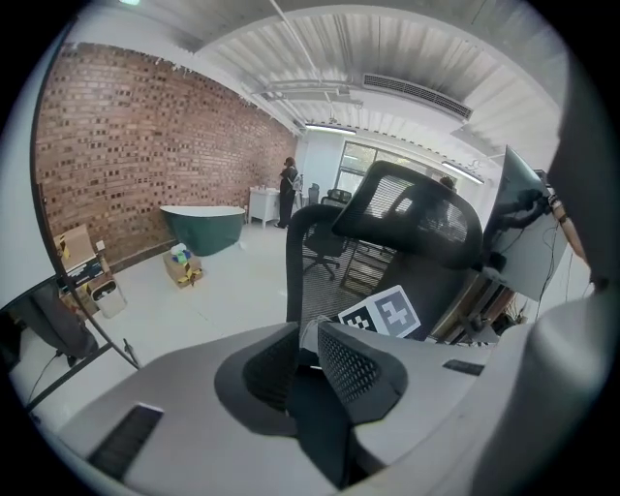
Would you say pixel (186, 244) is behind pixel (246, 139), depth-wise, from the camera's view?
=> no
Would you say pixel (231, 232) is behind pixel (268, 312), depth-wise, from the camera's view?
=> yes
Would you say pixel (296, 291) is behind pixel (268, 263), depth-wise, from the camera's view?
=> no
Find the depth of pixel (246, 227). Report lengths in metres.
=> 2.90 meters
Give an estimate of the distance between pixel (231, 232) and pixel (296, 291). Report lengths in metres.
=> 2.03 meters
